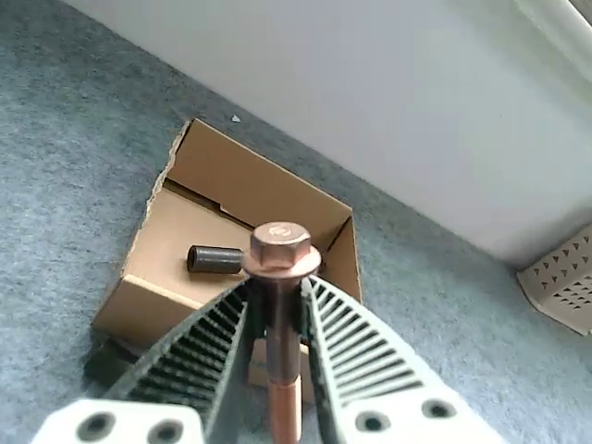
Question: Determine whether pixel <478, 351> is positioned farther from the camera than the copper bolt @ <282, 251>. Format: JSON
Answer: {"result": true}

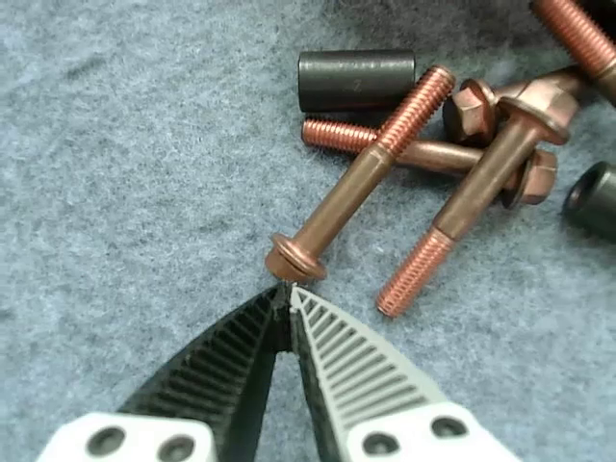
Question: Determine whether pixel <26, 28> is positioned farther from the camera than the black sleeve @ <356, 79>. Format: JSON
Answer: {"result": true}

